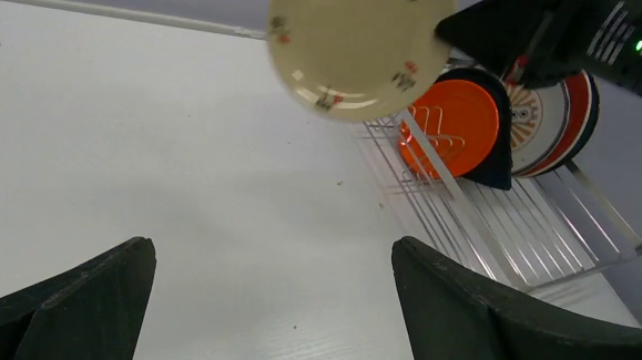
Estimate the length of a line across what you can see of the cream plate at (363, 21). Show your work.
Physical span ≈ 12.9 cm
Opposite edges: (269, 9), (434, 30)
Span in pixels = √((434 - 269)² + (30 - 9)²) = 166 px
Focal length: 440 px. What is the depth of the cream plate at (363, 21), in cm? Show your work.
Distance = focal length · physical span / span in pixels = 440 · 12.9 / 166 = 34.2 cm
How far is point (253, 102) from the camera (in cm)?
62.4
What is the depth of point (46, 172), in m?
0.430
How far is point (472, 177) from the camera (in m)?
0.643
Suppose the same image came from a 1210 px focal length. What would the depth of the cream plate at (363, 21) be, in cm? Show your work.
Distance = focal length · physical span / span in pixels = 1210 · 12.9 / 166 = 94.0 cm
